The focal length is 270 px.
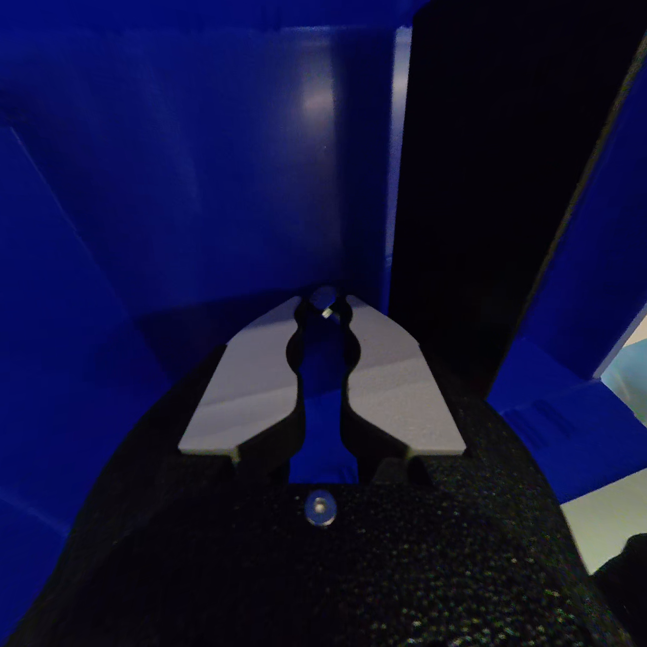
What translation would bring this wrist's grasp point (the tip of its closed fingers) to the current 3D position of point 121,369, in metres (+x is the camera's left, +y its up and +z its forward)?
(0.083, -0.028, -0.033)

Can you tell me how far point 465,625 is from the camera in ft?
0.125

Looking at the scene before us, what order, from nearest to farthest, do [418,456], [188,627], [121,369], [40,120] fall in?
[188,627] < [418,456] < [40,120] < [121,369]

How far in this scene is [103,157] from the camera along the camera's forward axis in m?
0.093

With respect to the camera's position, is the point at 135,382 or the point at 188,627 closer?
the point at 188,627

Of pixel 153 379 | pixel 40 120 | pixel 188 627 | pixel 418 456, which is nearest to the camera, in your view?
pixel 188 627

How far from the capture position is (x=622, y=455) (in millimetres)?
161

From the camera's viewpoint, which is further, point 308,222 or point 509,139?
point 308,222

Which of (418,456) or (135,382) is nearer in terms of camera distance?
(418,456)

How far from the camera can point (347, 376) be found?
8.5cm

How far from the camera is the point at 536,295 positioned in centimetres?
20.4

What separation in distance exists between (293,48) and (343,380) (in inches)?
4.38

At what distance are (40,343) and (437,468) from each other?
0.366 ft

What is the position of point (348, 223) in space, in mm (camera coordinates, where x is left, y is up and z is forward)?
(-12, 48, 130)

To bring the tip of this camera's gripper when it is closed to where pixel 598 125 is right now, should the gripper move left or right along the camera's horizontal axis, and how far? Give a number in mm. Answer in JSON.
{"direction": "right", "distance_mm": 52}

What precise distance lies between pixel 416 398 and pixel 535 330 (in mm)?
196

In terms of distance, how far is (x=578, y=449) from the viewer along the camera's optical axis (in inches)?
6.51

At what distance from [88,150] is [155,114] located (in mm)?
25

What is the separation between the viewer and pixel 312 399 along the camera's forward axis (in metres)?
0.192

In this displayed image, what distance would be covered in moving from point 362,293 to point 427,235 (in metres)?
0.055

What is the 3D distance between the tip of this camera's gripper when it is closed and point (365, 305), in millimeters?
30

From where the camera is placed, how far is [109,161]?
9.3 cm

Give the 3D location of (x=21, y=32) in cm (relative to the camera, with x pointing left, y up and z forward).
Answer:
(8.2, 7.9, 7.4)

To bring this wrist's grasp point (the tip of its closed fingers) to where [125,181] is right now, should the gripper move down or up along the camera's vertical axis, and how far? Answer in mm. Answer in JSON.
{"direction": "up", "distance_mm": 41}

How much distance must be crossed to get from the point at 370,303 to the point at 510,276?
89mm

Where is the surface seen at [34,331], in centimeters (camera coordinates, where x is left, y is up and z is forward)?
(8.2, -0.2, 7.7)

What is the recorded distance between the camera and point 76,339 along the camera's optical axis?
92 millimetres
